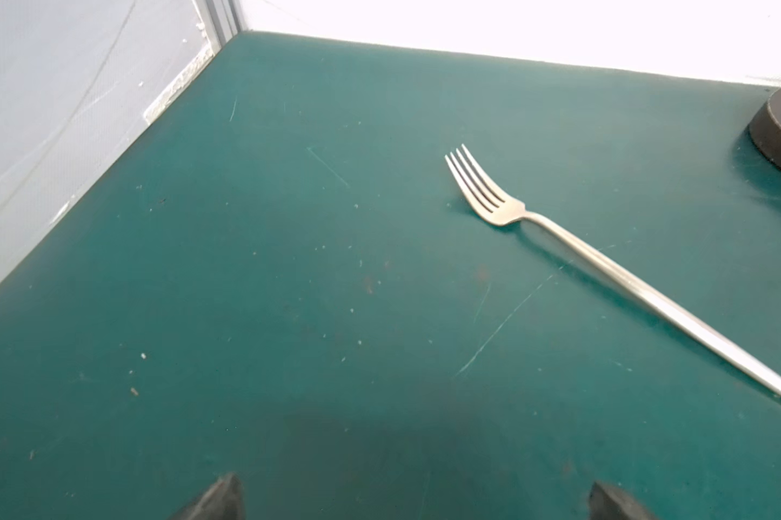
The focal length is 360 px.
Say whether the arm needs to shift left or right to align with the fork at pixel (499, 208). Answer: right
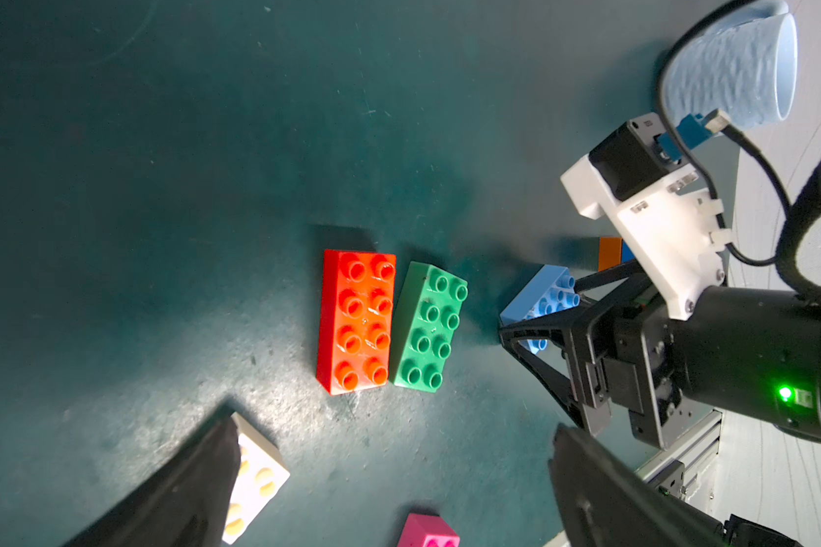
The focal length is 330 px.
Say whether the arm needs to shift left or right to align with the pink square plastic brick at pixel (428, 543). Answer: right
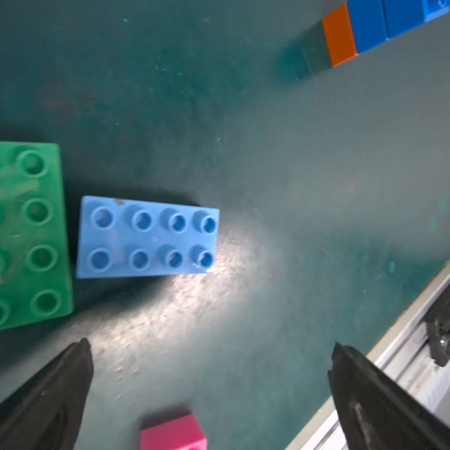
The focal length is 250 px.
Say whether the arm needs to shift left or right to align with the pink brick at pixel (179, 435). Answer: left
